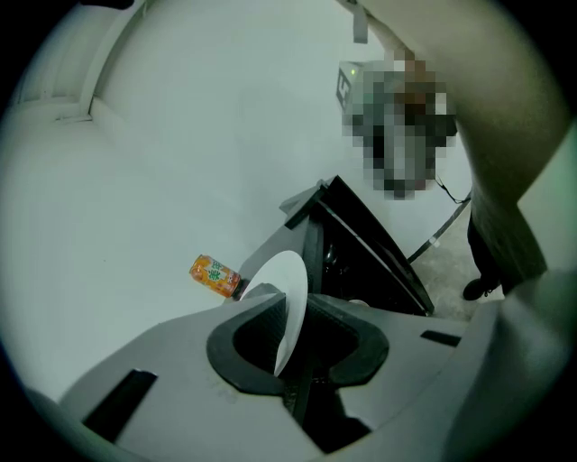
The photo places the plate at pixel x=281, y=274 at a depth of 13.1 cm.
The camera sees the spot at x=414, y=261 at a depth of 81.2 cm.
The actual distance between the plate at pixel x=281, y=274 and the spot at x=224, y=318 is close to 7.5 cm.
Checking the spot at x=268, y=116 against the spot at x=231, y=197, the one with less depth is the spot at x=268, y=116.
